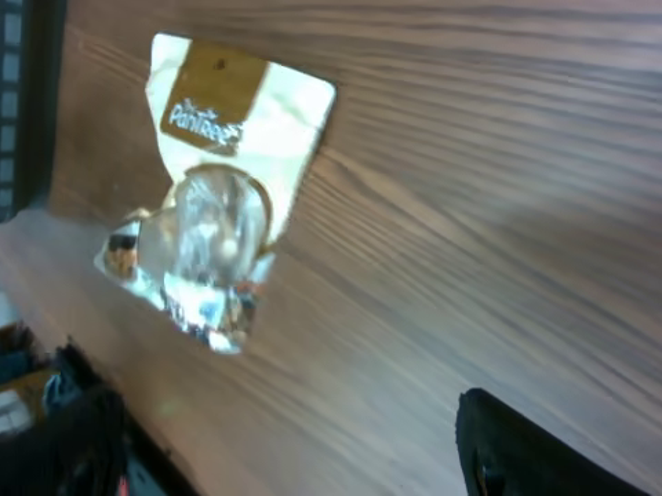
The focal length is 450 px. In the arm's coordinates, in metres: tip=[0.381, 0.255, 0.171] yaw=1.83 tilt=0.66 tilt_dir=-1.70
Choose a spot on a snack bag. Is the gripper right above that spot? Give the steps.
Snack bag: pixel (240, 109)
Where the gripper would land: (497, 262)
Error right in the picture ≈ -0.149 m
Error up in the picture ≈ 0.083 m
Picture right, in the arm's axes = (cos(yaw), sin(yaw)) = (cos(1.83), sin(1.83)) = (-0.256, 0.967)
Picture up, in the arm's axes = (-sin(yaw), cos(yaw)) = (-0.967, -0.256)
Move = error right × picture right + error up × picture up = -0.149 × (-0.256, 0.967) + 0.083 × (-0.967, -0.256) = (-0.042, -0.165) m
Goal = tip + move = (0.381, 0.255) + (-0.042, -0.165) = (0.339, 0.090) m
Distance to move = √((-0.042)² + (-0.165)²) = 0.170 m
Lined up (within 0.02 m)? 0.170 ≥ 0.02, so no
